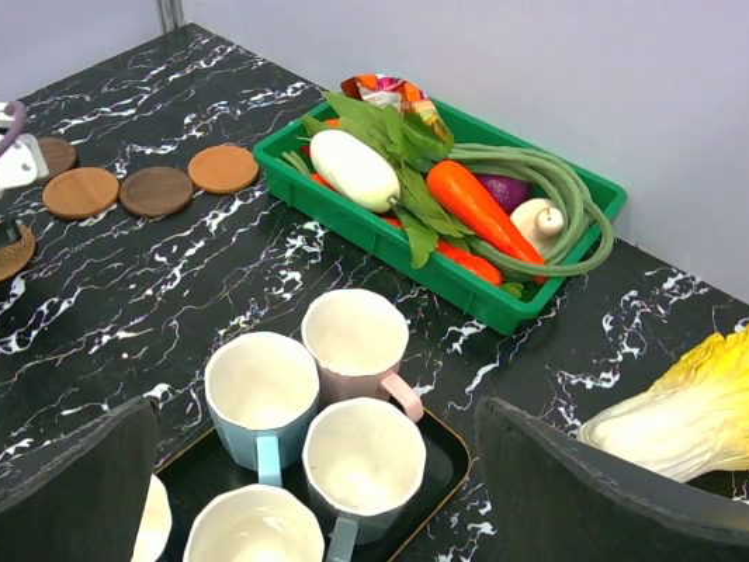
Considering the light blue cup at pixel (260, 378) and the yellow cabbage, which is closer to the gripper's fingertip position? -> light blue cup
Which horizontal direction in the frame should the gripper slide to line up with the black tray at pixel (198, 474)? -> left
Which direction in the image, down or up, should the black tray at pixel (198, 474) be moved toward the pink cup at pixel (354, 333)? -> up
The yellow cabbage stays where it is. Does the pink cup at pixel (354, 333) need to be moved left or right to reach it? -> right
